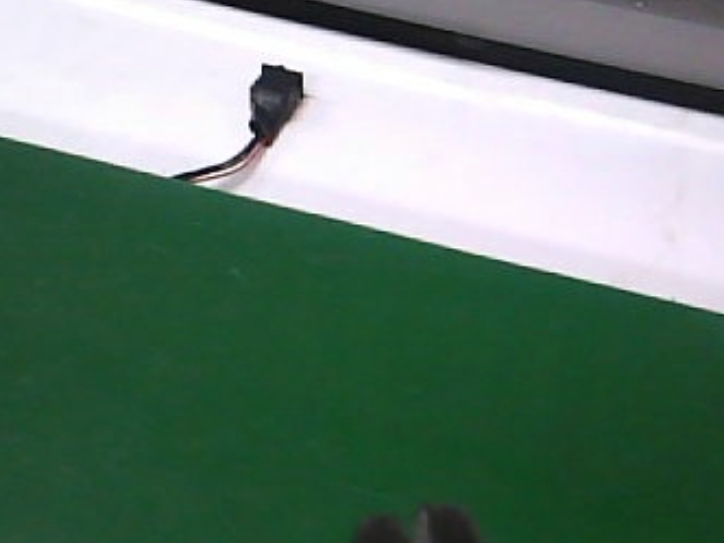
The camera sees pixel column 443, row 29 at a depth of 54 cm.
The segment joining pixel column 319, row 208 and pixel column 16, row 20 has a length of 20 cm.
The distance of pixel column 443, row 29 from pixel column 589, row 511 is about 30 cm.
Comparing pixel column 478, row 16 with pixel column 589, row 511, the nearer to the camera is pixel column 589, row 511.
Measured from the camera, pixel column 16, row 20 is 55 cm away.
